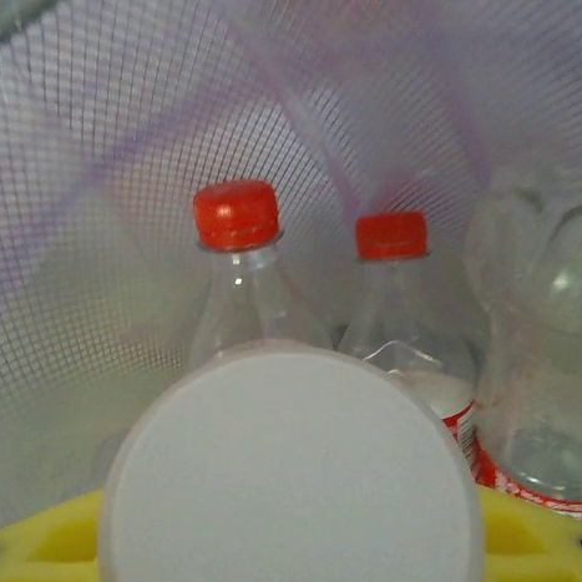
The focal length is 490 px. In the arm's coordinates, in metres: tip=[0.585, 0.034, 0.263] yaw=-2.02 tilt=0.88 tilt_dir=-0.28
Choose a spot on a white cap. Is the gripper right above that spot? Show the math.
White cap: pixel (288, 474)
Spot straight below the gripper: (285, 490)
Gap right in the image: about 0.009 m
Gap up in the image: about -0.001 m
Image right, in the arm's axes = (cos(yaw), sin(yaw)) = (cos(-2.02), sin(-2.02)) = (-0.434, -0.901)
Image up, in the arm's axes = (-sin(yaw), cos(yaw)) = (0.901, -0.434)
Move = gap right * image right + gap up * image up = 0.009 * (-0.434, -0.901) + (-0.001) * (0.901, -0.434) = (-0.005, -0.008) m
Target = tip + move = (0.585, 0.034) + (-0.005, -0.008) = (0.580, 0.026) m
Distance to move = sqrt((-0.005)^2 + (-0.008)^2) = 0.009 m
Lined up (within 0.02 m)? 0.009 < 0.02, so yes
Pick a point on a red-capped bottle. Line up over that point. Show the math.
Red-capped bottle: pixel (254, 304)
Spot straight below the gripper: (285, 490)
Gap right in the image: about -0.024 m
Gap up in the image: about 0.071 m
Image right, in the arm's axes = (cos(yaw), sin(yaw)) = (cos(-2.02), sin(-2.02)) = (-0.434, -0.901)
Image up, in the arm's axes = (-sin(yaw), cos(yaw)) = (0.901, -0.434)
Move = gap right * image right + gap up * image up = -0.024 * (-0.434, -0.901) + 0.071 * (0.901, -0.434) = (0.074, -0.009) m
Target = tip + move = (0.585, 0.034) + (0.074, -0.009) = (0.659, 0.025) m
Distance to move = sqrt(0.074^2 + (-0.009)^2) = 0.075 m
Already lined up (within 0.02 m)? 0.075 >= 0.02, so no
